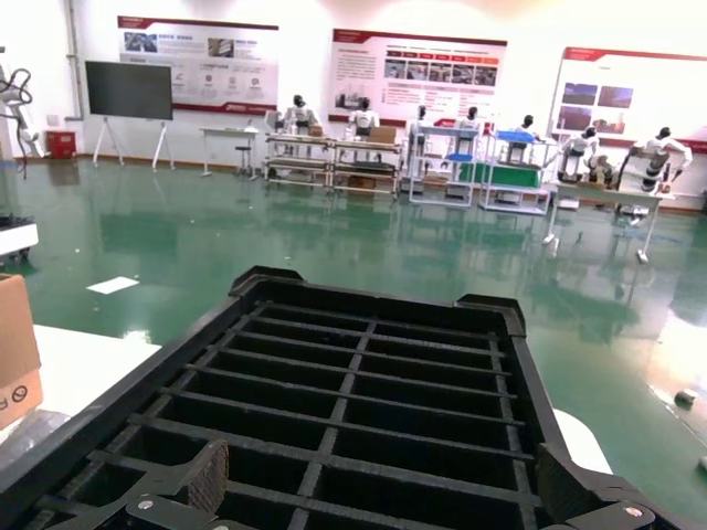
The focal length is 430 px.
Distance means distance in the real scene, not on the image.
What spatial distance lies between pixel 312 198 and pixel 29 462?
592.5 centimetres

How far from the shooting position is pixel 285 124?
21.650 ft

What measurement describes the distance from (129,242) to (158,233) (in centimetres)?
33.0

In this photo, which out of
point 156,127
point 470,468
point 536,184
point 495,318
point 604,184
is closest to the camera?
point 470,468

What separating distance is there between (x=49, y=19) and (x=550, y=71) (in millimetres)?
7410

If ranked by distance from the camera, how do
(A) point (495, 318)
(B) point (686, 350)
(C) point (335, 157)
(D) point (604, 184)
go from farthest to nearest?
(C) point (335, 157), (D) point (604, 184), (B) point (686, 350), (A) point (495, 318)

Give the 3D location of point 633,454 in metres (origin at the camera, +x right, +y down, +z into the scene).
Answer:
(1.132, 0.762, 1.745)

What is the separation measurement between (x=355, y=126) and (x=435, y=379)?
6.446 metres

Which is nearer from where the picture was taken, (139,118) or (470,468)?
(470,468)

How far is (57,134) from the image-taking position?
671.6 cm

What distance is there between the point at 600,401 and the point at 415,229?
2992 millimetres

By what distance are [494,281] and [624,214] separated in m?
4.239

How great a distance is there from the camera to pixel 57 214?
4.199 metres

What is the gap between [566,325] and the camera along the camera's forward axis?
2861mm

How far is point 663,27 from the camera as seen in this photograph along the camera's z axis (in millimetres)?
5751

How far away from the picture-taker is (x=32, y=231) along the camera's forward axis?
296.8 cm

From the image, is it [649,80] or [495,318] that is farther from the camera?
[649,80]

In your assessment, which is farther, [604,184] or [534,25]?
[534,25]

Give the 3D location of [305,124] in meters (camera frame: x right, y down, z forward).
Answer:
(-0.760, -2.167, 6.526)

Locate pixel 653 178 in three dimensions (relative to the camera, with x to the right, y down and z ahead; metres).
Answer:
(3.174, -0.954, 4.568)

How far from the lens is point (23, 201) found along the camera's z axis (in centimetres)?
460.0

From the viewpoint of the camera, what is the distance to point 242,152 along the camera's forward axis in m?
6.987

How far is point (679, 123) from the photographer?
233.98 inches
